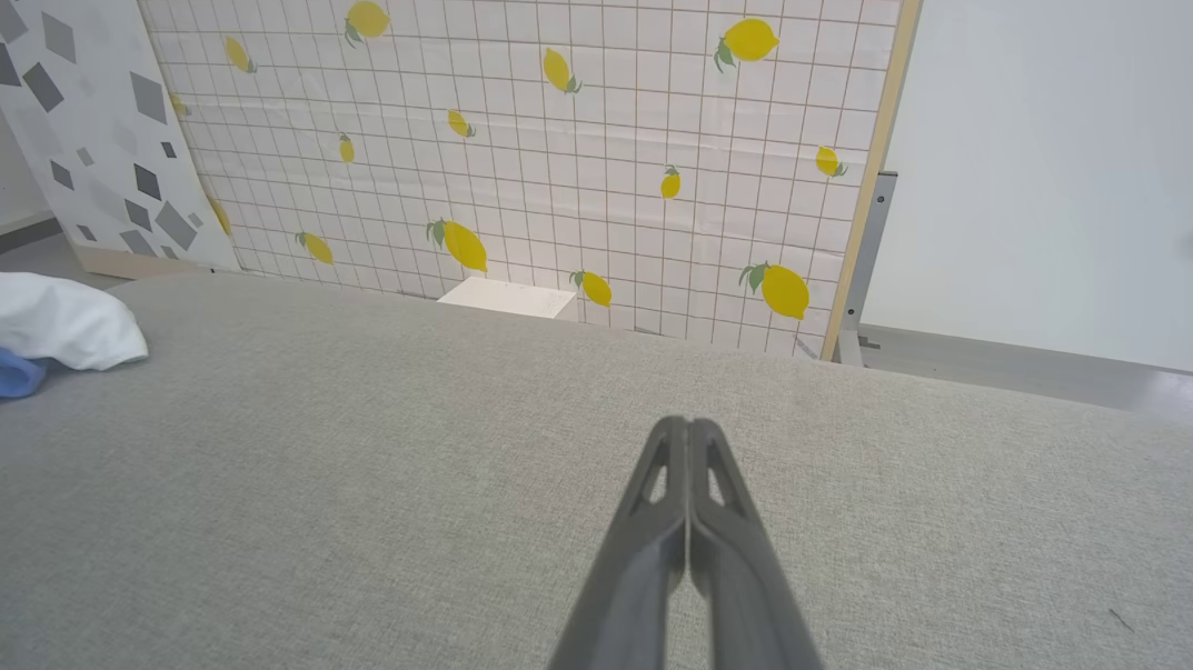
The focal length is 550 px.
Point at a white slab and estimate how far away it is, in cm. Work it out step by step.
Location: (481, 292)
Edges: (453, 289), (573, 306)
Size in pixels = √((573 − 453)² + (306 − 289)²) = 121 px
True size ≈ 22.1 cm
Depth = focal length × true size / size in pixels = 550 × 22.1 / 121 = 100.5 cm
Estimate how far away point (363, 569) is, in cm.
24.1
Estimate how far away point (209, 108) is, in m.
0.942
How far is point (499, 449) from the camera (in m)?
0.311
